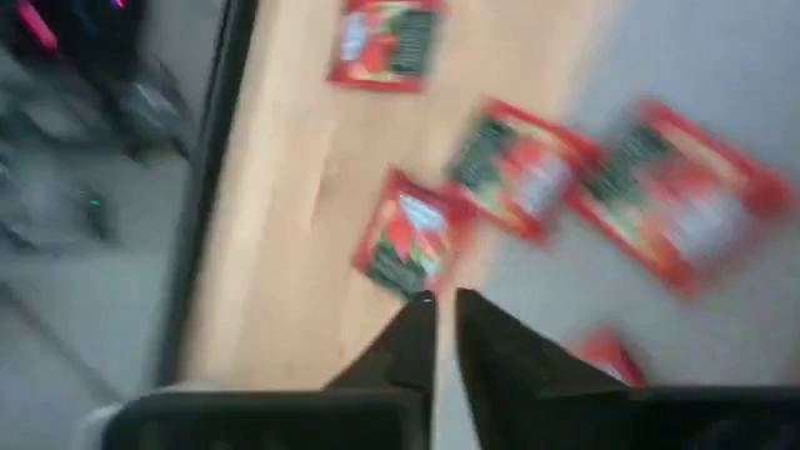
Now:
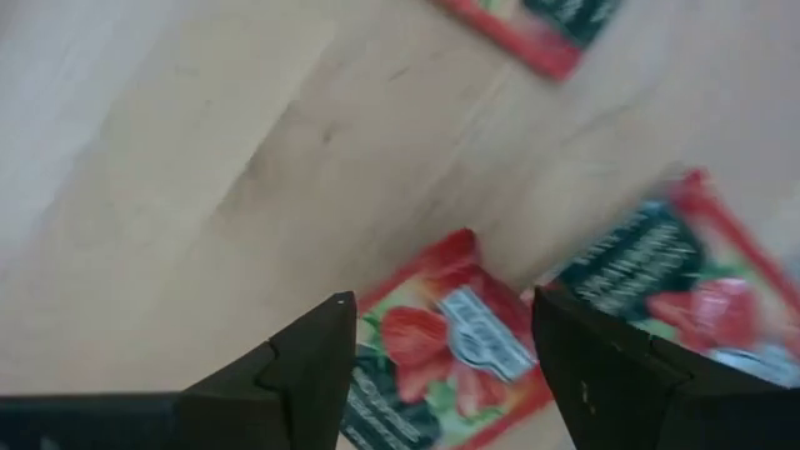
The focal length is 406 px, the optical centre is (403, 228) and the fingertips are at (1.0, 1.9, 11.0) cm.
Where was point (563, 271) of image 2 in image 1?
[453, 169]
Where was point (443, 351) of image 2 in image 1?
[409, 229]
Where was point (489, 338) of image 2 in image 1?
[423, 211]
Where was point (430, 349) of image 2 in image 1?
[404, 231]
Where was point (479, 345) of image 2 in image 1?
[422, 219]
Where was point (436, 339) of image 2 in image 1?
[405, 225]
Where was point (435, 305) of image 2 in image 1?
[399, 210]
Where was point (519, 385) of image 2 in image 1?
[444, 227]
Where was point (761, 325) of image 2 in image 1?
[543, 149]
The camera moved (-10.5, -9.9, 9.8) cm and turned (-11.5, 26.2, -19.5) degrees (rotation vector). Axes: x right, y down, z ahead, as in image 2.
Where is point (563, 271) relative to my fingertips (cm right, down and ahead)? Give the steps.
Match in image 1: (453, 169)
Lens distortion: small
Corrected for the turn = (453, 169) rotated by (11.5, -26.2, 19.5) degrees = (297, 67)
Shift in x = 297 - 563 = -266 px
Pixels from centre = 297 - 403 = -106 px
Depth = (focal length * move right - pixels from centre * move ahead) / shift = (406 * (-10.5) - (-106) * 9.8) / (-266) = (-4263 - (-1038.8)) / (-266) = -3224.2 / (-266) = 12.1 cm
Right of the camera = (x - centre x) * depth / focal length = (563 - 403) * 12.1 / 406 = 4.8 cm
Down from the camera = (y - centre y) * depth / focal length = (271 - 228) * 12.1 / 406 = 1.3 cm
Offset = (right, down, depth) - fingertips = (4.8, 1.3, 12.1) - (1.0, 1.9, 11.0) = (3.8, -0.6, 1.1) cm
Between the fingers? maybe
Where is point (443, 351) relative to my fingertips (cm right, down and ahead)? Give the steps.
Match in image 1: (409, 229)
Lens distortion: small
Corrected for the turn = (409, 229) rotated by (11.5, -26.2, 19.5) degrees = (226, 110)
Shift in y = 110 - 351 = -241 px
Pixels from centre = 110 - 228 = -118 px
Depth = (focal length * move down - pixels from centre * move ahead) / shift = (406 * (-9.9) - (-118) * 9.8) / (-241) = (-4019.4 - (-1156.4)) / (-241) = -2863 / (-241) = 11.9 cm
Right of the camera = (x - centre x) * depth / focal length = (443 - 403) * 11.9 / 406 = 1.2 cm
Down from the camera = (y - centre y) * depth / focal length = (351 - 228) * 11.9 / 406 = 3.6 cm
Offset = (right, down, depth) - fingertips = (1.2, 3.6, 11.9) - (1.0, 1.9, 11.0) = (0.2, 1.7, 0.9) cm
Between the fingers? no
